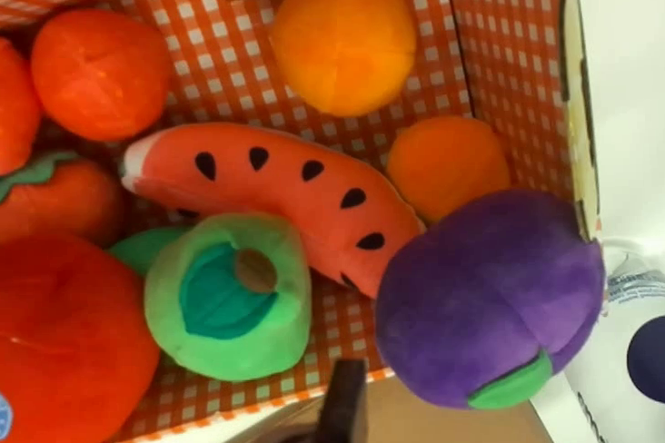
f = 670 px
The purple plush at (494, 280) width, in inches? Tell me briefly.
The real-world width of the purple plush at (494, 280) is close to 3.0 inches.
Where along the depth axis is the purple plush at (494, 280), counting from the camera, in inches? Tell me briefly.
In this image, the depth of the purple plush at (494, 280) is roughly 8.2 inches.
